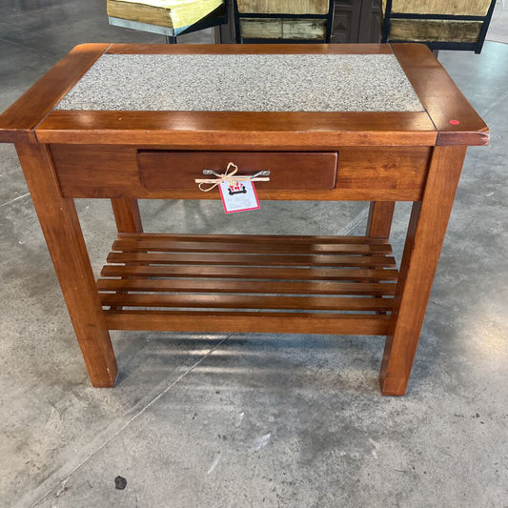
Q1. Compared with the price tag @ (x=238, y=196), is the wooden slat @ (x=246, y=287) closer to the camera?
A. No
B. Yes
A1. A. No

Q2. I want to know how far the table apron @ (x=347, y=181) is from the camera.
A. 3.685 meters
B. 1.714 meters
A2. B. 1.714 meters

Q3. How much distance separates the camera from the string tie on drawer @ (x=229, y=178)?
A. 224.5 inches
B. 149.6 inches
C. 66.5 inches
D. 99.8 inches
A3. C. 66.5 inches

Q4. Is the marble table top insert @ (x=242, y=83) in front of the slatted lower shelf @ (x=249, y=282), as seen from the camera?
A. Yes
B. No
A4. A. Yes

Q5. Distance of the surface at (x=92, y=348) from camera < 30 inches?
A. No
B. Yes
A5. A. No

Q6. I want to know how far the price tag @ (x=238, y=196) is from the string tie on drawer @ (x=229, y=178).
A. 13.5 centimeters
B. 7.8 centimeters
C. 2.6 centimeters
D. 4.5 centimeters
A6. D. 4.5 centimeters

